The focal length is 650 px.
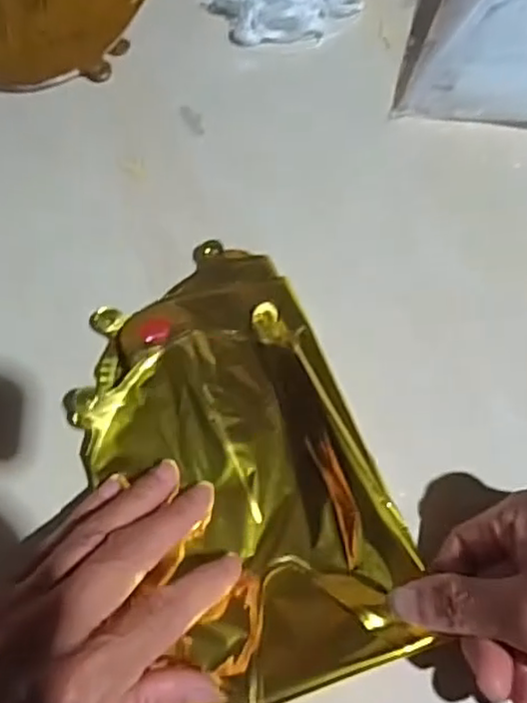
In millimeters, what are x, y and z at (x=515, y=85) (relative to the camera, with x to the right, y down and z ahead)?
(158, -167, 416)

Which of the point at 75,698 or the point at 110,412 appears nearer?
the point at 75,698

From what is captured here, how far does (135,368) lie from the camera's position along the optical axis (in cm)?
33.8

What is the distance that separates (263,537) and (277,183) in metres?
0.22

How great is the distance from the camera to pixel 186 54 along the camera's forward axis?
0.46 m

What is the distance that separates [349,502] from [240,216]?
0.618 feet

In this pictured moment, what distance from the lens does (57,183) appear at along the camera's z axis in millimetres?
402

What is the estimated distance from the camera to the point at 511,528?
0.28 m

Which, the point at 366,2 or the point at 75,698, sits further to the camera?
the point at 366,2

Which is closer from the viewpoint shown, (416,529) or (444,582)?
(444,582)

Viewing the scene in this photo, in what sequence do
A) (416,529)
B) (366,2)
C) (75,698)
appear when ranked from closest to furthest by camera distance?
(75,698) → (416,529) → (366,2)

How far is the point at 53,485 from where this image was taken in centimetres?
32.9

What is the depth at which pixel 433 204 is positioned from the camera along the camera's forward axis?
41.5 centimetres

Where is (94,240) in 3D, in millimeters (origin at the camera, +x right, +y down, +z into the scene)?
(-101, -67, 388)

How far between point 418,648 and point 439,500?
73mm

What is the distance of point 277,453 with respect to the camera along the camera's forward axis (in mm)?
333

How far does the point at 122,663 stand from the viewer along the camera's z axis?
24.3 cm

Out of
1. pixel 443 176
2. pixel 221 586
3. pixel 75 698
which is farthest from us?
pixel 443 176

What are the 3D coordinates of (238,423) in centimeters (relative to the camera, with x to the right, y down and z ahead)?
(-1.3, 3.7, 33.6)

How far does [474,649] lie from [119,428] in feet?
0.62

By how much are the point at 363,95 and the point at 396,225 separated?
0.10 metres

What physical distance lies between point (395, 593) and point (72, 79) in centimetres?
37.4

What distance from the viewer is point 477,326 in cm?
37.8
